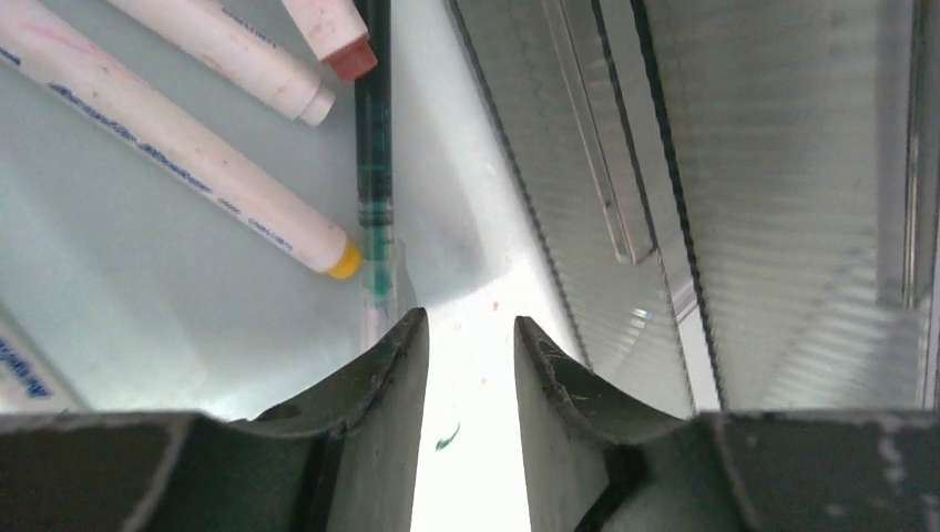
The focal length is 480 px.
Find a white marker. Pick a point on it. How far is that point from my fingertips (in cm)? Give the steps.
Where the fingertips would meet: pixel (467, 324), depth ≈ 14.9 cm
White marker: pixel (60, 60), depth ≈ 9.1 cm
Forward = object depth - fingertip depth = 9.1 - 14.9 = -5.8 cm
Right of the fingertips ≈ -7.8 cm
Down from the fingertips ≈ -5.8 cm
Total distance = √(forward² + right² + down²) = √((-5.8)² + (-7.8)² + (-5.8)²) = 11.3 cm
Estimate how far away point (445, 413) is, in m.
0.165
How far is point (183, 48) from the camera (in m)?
0.097
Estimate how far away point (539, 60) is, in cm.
11.0
